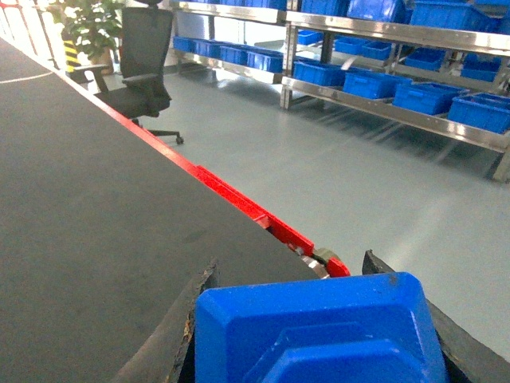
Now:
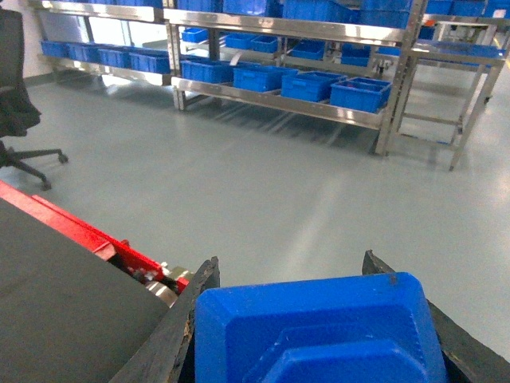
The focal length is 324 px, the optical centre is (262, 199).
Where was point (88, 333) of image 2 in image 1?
hidden
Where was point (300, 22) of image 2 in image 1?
[428, 29]
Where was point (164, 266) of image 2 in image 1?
[313, 245]
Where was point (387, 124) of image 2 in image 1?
out of view
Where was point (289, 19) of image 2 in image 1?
[417, 26]
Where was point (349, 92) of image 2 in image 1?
[473, 107]
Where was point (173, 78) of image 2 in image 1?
[284, 78]
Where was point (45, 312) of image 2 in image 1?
[224, 261]
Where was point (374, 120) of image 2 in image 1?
[498, 141]
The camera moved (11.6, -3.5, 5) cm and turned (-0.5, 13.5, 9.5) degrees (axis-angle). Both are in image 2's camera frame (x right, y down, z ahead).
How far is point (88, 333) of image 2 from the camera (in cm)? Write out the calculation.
Match in image 1: hidden, so can't triangulate
Estimated depth ≈ 36.6 cm
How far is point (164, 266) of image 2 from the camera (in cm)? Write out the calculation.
Match in image 1: (313, 245)
Lens distortion: small
With the camera's turn undone = (313, 245) rotated by (0.5, -13.5, -9.5) degrees = (243, 239)
Disparity in x = 243 - 164 = 79 px
Pixels from centre = 243 - 262 = -19 px
Depth = (focal length * move right - pixels from centre * move ahead) / disparity = (324 * 11.6 - (-19) * 5) / 79 = (3758.4 - (-95)) / 79 = 3853.4 / 79 = 48.8 cm
